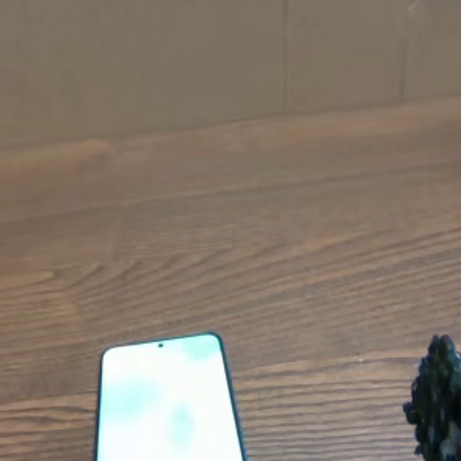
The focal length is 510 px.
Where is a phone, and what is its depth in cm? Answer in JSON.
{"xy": [170, 427], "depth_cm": 27.0}
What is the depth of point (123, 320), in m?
0.348
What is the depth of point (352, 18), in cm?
58.1
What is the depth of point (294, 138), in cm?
56.9
